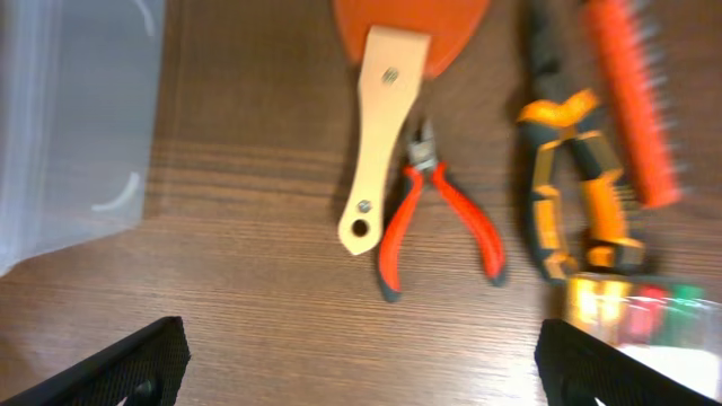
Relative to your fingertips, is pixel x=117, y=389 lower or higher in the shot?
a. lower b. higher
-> a.
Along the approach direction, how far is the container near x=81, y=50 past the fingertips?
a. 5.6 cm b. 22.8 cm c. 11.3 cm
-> c.
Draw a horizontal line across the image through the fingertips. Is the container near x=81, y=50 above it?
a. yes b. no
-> a.
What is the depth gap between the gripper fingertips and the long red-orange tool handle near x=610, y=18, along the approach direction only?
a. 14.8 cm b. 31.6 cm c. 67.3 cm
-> a.
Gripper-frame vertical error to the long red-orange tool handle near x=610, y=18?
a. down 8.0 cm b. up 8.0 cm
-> b.
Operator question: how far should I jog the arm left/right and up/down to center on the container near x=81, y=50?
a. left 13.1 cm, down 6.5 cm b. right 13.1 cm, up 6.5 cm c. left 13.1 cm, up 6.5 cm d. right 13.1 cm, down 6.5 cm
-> c.
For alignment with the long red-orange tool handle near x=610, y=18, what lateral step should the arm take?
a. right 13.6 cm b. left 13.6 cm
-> a.
